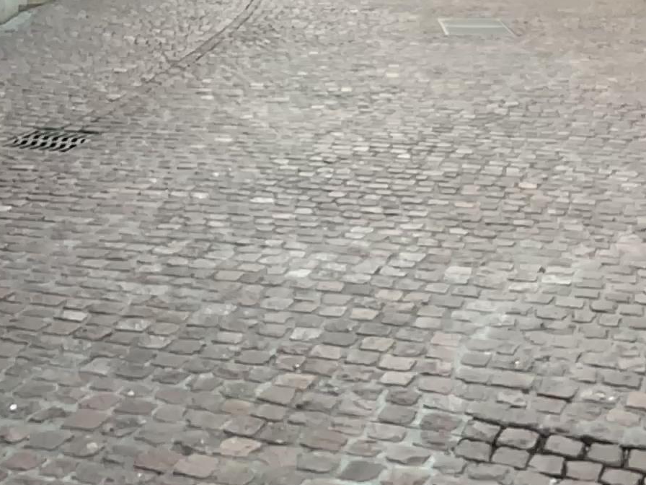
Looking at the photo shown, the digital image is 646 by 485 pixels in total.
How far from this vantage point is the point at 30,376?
335 cm

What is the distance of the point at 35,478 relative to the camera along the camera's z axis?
2774mm

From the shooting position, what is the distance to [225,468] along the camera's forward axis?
9.17ft

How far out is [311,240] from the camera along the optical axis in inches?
180

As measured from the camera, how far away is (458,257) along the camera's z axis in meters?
4.33

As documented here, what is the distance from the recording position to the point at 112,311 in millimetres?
3842

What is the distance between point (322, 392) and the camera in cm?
318

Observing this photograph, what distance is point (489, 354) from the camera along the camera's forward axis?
135 inches
